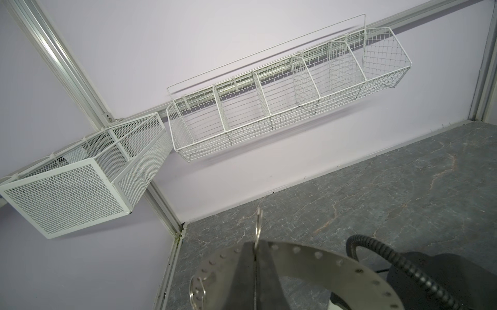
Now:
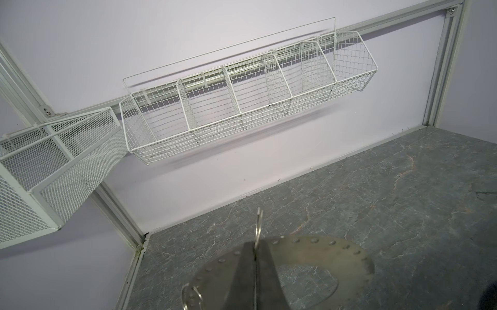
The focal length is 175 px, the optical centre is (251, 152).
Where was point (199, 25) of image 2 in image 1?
[231, 34]
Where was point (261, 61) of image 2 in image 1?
[288, 63]
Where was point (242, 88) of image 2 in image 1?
[270, 89]
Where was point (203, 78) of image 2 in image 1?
[235, 83]
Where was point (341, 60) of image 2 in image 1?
[371, 56]
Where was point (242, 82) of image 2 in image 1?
[270, 84]
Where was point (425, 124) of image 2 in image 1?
[472, 119]
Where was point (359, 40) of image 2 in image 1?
[391, 35]
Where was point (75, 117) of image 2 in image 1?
[130, 122]
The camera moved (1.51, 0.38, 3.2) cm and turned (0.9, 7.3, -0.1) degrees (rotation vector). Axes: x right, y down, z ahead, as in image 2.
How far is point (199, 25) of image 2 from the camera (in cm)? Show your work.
Same point in image 1: (231, 34)
Lens distortion: small, but non-square pixels can throw off triangulation
Estimated depth ≈ 40.7 cm
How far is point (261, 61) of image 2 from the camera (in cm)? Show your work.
Same point in image 1: (288, 63)
Lens distortion: small, but non-square pixels can throw off triangulation
Estimated depth ≈ 46.4 cm
